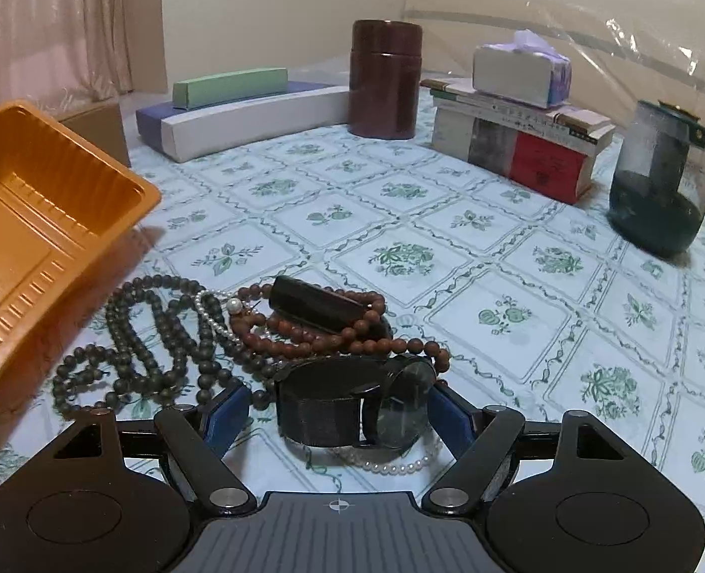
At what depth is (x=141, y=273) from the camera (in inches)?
9.75

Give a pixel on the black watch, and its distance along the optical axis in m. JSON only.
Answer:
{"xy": [355, 404], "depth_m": 0.120}

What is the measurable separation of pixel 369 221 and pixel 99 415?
0.271 metres

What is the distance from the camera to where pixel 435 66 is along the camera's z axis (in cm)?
160.4

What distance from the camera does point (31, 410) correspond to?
0.467 ft

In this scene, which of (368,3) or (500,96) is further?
(368,3)

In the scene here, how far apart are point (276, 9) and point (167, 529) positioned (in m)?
1.636

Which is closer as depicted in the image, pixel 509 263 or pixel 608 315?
pixel 608 315

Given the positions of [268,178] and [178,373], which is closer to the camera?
[178,373]

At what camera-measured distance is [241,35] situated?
45.18 inches

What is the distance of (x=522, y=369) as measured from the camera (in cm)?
19.1

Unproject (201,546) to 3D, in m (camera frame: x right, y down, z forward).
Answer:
(-0.022, 0.038, 0.042)

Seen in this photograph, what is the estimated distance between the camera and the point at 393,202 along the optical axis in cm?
35.3

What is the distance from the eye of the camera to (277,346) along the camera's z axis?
0.185 metres

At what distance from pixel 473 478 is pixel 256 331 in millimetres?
166

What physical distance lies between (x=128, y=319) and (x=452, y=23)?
6.202 ft

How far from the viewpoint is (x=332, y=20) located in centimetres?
136.5

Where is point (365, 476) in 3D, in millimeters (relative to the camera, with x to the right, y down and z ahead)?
(6, 79, 141)
